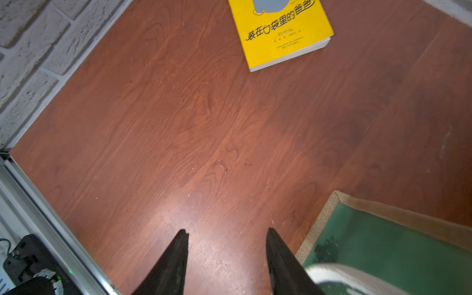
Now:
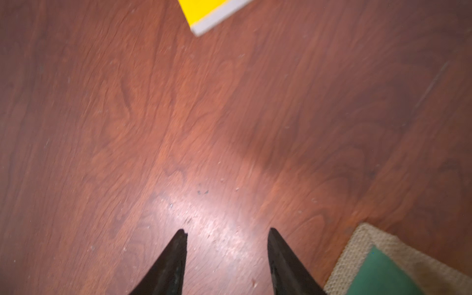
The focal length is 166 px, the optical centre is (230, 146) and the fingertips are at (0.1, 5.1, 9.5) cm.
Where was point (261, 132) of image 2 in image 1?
[286, 136]
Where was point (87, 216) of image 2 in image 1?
[166, 171]
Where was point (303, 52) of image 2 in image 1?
[311, 99]
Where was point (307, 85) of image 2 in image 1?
[312, 116]
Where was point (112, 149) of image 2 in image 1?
[193, 131]
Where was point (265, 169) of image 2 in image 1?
[286, 156]
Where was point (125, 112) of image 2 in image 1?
[207, 111]
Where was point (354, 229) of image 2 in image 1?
[330, 193]
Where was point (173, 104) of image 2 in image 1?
[238, 112]
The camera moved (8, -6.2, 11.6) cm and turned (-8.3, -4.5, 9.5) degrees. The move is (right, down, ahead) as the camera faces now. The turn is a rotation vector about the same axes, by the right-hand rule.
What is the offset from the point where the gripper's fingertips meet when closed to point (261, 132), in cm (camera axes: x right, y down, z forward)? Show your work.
In image 1: (286, 136)
Lens distortion: small
Without the rotation = (286, 136) rotated by (8.3, 4.5, -9.5) degrees = (298, 100)
Parallax in x = 298 - 261 = 37 px
Pixels from centre = 298 - 230 = 68 px
Depth = (focal length · move right - pixels from centre · move ahead) / parallax = (166 · 8 - 68 · 11.6) / 37 = (1328 - 788.8) / 37 = 539.2 / 37 = 14.6 cm
Right of the camera = (x - centre x) · depth / focal length = (261 - 230) · 14.6 / 166 = 2.7 cm
Down from the camera = (y - centre y) · depth / focal length = (132 - 146) · 14.6 / 166 = -1.2 cm
From the fingertips = (right, down, depth) - fingertips = (2.7, -1.2, 14.6) - (0.1, 5.1, 9.5) = (2.6, -6.3, 5.1) cm
If I closed now, would that point be between the fingertips? no
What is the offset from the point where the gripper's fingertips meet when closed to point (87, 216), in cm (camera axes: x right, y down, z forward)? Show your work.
In image 1: (166, 171)
Lens distortion: small
Without the rotation = (166, 171) rotated by (8.3, 4.5, -9.5) degrees = (184, 155)
Parallax in x = 184 - 87 = 97 px
Pixels from centre = 184 - 230 = -46 px
Depth = (focal length · move right - pixels from centre · move ahead) / parallax = (166 · 8 - (-46) · 11.6) / 97 = (1328 - (-533.6)) / 97 = 1861.6 / 97 = 19.2 cm
Right of the camera ≈ -16.6 cm
Down from the camera ≈ 7.7 cm
From the fingertips = (right, down, depth) - fingertips = (-16.6, 7.7, 19.2) - (0.1, 5.1, 9.5) = (-16.7, 2.6, 9.7) cm
If I closed now, would that point be between the fingertips? no
